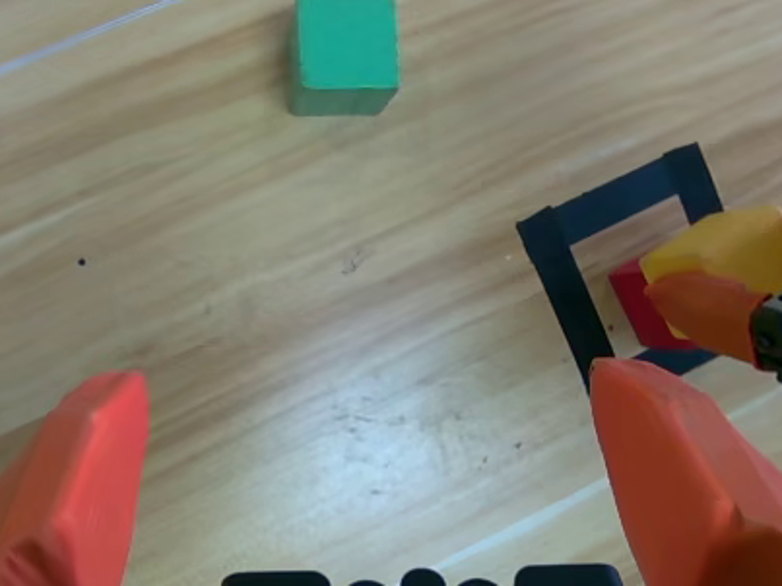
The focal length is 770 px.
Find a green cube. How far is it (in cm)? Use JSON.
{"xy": [346, 49], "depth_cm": 30.6}
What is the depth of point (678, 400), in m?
0.113
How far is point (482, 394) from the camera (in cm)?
36.1
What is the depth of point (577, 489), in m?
0.369
